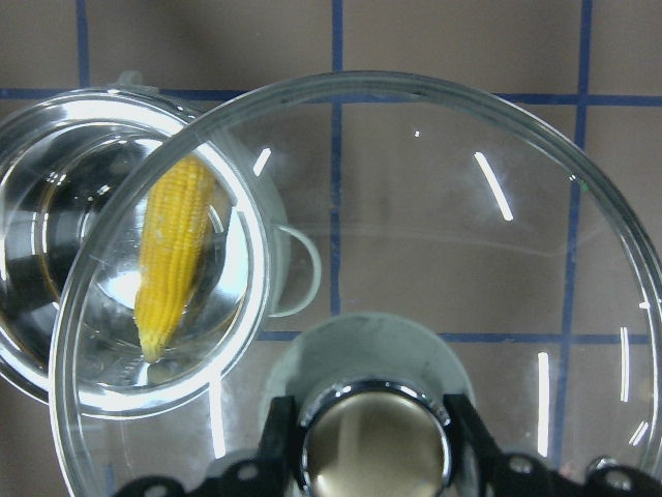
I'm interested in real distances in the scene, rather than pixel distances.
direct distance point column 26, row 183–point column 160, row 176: 10.0 in
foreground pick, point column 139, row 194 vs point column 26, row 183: point column 139, row 194
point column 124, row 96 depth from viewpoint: 13.3 in
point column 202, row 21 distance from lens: 17.8 in
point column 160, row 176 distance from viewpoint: 7.6 in
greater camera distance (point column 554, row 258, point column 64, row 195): point column 554, row 258
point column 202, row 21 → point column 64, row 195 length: 8.0 in
